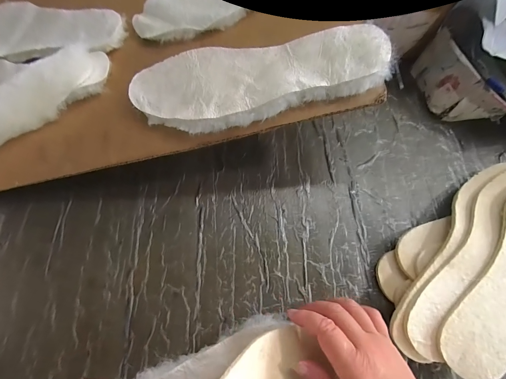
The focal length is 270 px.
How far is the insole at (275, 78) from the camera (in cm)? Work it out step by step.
Edges: (130, 100), (392, 57)
Real size ≈ 28.4 cm
Apparent size = sqrt((392 - 130)^2 + (100 - 57)^2) = 266 px
Distance from the camera = focal length * real size / apparent size = 270 * 28.4 / 266 = 28.8 cm
